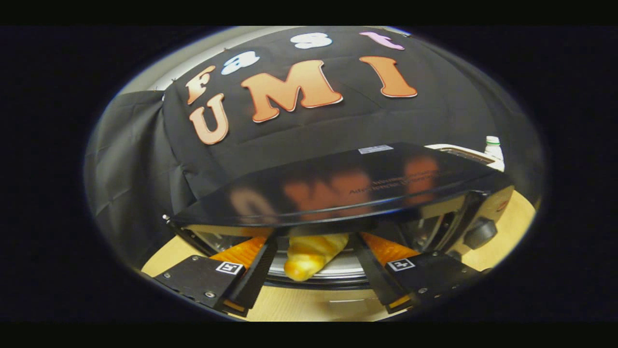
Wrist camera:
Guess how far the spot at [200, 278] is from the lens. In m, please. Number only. 0.07
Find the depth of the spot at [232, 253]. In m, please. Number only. 0.11
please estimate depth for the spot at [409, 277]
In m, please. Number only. 0.06
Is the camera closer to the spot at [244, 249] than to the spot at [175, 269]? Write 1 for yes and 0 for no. 0
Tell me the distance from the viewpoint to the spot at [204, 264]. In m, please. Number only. 0.08
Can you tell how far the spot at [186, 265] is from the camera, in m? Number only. 0.08
